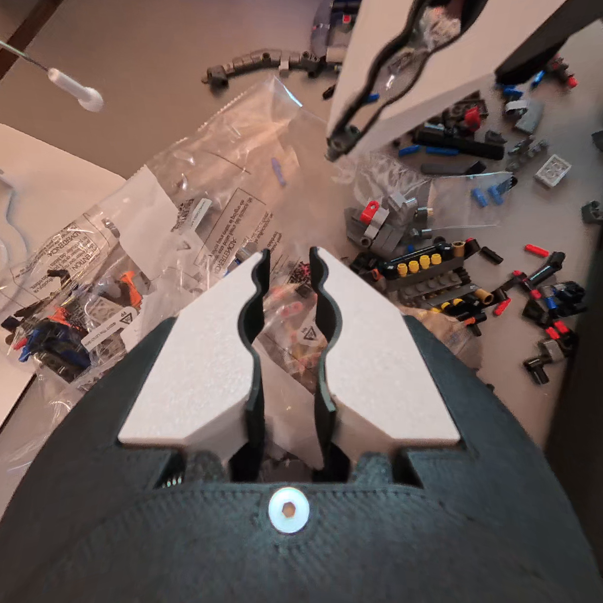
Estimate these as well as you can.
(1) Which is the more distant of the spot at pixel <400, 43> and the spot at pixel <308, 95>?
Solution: spot at pixel <308, 95>
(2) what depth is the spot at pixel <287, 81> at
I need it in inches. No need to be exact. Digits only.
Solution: 11
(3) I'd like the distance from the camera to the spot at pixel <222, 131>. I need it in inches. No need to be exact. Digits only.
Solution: 10
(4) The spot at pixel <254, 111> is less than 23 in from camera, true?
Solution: yep
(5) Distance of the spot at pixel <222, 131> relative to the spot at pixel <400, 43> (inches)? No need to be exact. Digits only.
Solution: 6
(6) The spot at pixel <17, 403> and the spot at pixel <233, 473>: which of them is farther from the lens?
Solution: spot at pixel <17, 403>
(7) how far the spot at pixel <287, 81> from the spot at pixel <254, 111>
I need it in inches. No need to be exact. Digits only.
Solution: 2
